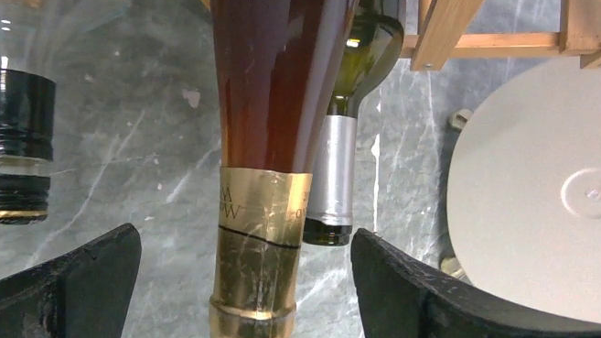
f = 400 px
With pixel x growing to the right, is the gripper's x-coordinate larger or smaller than the dark labelled bottle near (373, 45)'s in the camera image?
smaller
Suppose the image is mirrored across its vertical midline. Is the rack near (591, 38) then left or right of centre?
left
